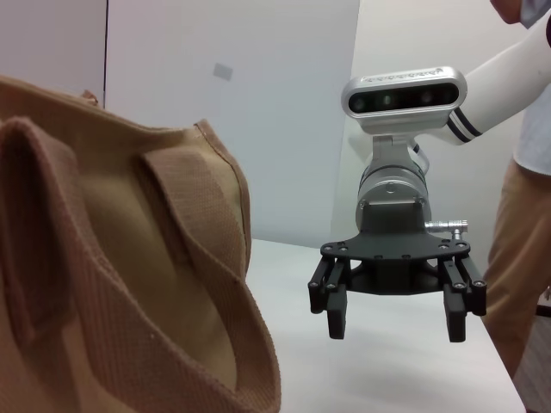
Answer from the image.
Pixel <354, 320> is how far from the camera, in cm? about 59.7 centimeters
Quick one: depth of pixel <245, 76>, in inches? about 32.5 inches
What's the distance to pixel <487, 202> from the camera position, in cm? about 197.2 centimeters
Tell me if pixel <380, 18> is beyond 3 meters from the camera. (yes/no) no
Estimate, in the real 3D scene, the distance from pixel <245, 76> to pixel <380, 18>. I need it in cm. about 119.9 centimeters
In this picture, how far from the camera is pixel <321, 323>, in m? about 0.582 meters
